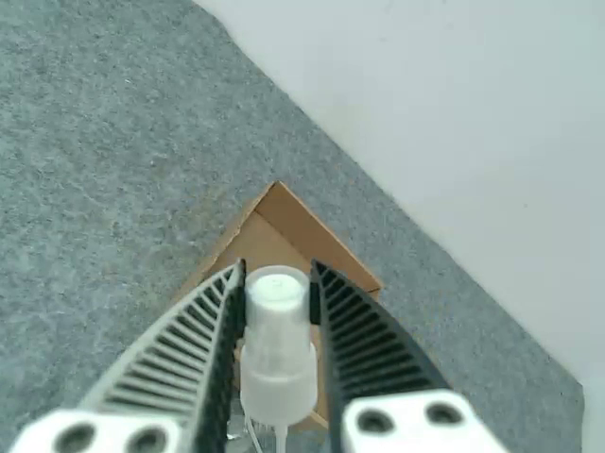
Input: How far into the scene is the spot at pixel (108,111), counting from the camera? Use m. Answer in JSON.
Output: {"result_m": 0.399}
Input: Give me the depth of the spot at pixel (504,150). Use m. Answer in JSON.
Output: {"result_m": 0.549}
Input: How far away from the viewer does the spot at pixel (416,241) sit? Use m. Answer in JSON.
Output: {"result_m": 0.648}
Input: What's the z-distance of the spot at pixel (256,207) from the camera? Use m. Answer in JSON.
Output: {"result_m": 0.464}
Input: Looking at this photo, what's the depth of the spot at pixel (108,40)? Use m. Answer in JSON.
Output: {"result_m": 0.430}
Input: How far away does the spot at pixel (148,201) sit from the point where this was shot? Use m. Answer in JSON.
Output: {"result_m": 0.390}
